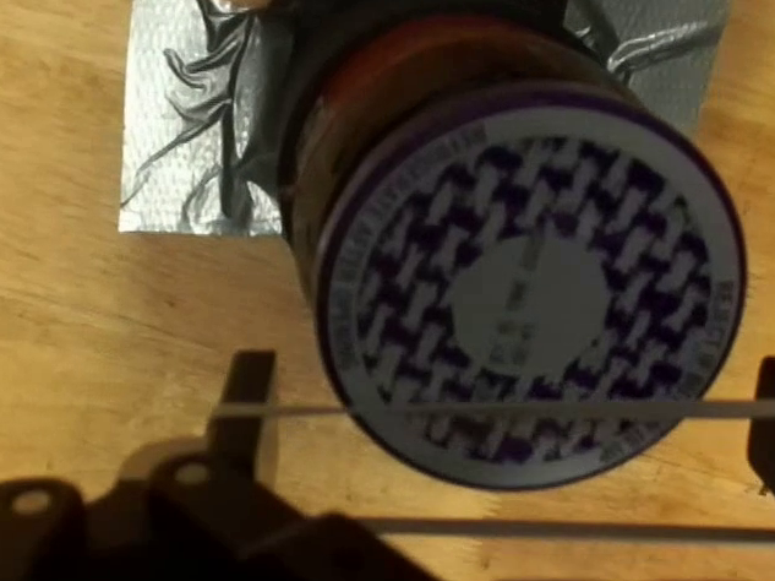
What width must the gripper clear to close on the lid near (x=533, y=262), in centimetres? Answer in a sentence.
The lid near (x=533, y=262) is approximately 6.7 cm in width.
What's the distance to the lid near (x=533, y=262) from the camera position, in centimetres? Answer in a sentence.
The lid near (x=533, y=262) sits 13.8 cm from the camera.
